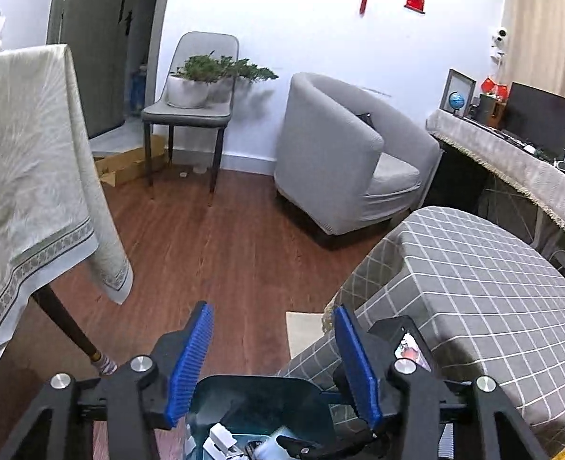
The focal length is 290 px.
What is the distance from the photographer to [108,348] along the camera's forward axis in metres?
0.650

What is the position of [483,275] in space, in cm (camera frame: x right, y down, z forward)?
(29.7, 6.5, 35.2)

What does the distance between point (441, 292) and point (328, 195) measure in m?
0.860

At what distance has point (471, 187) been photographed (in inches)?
64.93

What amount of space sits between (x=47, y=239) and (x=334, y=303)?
0.521 metres

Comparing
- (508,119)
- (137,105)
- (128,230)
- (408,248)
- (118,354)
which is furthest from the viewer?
(137,105)

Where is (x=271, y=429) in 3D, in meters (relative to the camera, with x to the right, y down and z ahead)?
(-0.022, 0.450, 0.546)

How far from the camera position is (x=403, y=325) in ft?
0.648

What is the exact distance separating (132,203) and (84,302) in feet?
2.079

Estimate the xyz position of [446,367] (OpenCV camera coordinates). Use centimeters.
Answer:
(17.5, 14.4, 24.8)

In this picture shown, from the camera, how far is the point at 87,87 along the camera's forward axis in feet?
5.579

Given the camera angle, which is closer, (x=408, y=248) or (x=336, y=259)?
(x=408, y=248)

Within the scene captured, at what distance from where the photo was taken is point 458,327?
25.4cm

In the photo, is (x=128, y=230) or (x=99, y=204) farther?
(x=128, y=230)

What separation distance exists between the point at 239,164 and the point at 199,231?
70.8 centimetres

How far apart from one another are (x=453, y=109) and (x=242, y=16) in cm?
141.8

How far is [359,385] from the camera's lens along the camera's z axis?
8.2 cm

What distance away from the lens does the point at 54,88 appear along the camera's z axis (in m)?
0.226

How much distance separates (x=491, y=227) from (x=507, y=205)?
52.80 inches

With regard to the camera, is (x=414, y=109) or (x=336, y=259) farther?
(x=414, y=109)

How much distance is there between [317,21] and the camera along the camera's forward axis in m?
1.318

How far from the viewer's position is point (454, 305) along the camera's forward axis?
0.283 m

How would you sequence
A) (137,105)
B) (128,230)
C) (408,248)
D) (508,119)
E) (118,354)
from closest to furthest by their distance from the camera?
(408,248) < (118,354) < (128,230) < (508,119) < (137,105)
